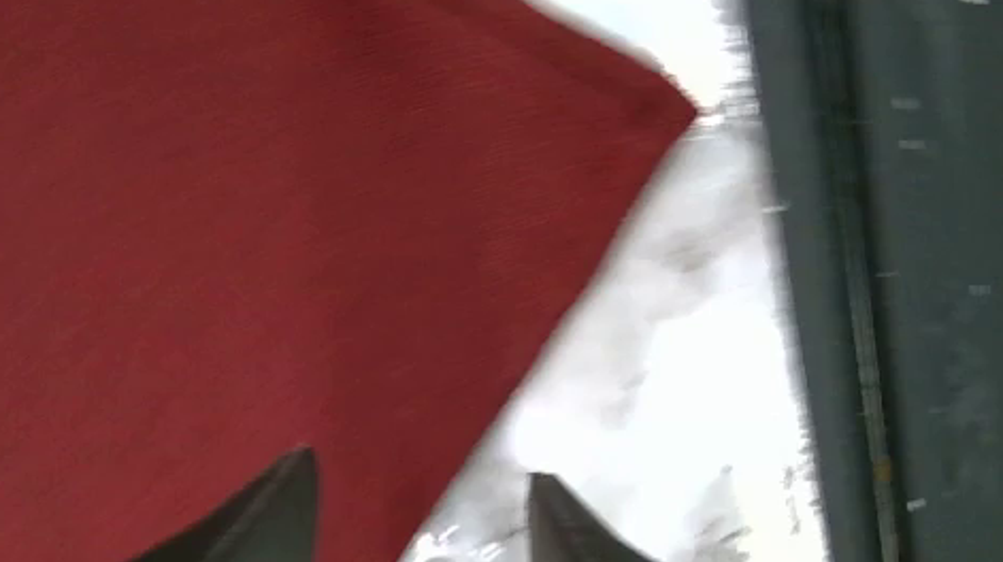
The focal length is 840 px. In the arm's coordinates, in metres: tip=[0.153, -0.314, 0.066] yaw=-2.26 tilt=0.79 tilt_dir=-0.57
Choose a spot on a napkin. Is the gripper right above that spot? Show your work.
Napkin: at (130, 230)
Going straight down, the gripper lands at: (449, 452)
Gap right in the picture ≈ -0.075 m
Gap up in the picture ≈ 0.052 m
Picture right, in the arm's axes = (cos(yaw), sin(yaw)) = (cos(-2.26), sin(-2.26)) = (-0.636, -0.772)
Picture up, in the arm's axes = (-sin(yaw), cos(yaw)) = (0.772, -0.636)
Move = gap right · picture right + gap up · picture up = -0.075 · (-0.636, -0.772) + 0.052 · (0.772, -0.636) = (0.088, 0.025) m
Goal = tip + move = (0.153, -0.314) + (0.088, 0.025) = (0.241, -0.289) m
Length of the move = √(0.088² + 0.025²) = 0.091 m
Lined up (within 0.02 m)? 0.091 ≥ 0.02, so no
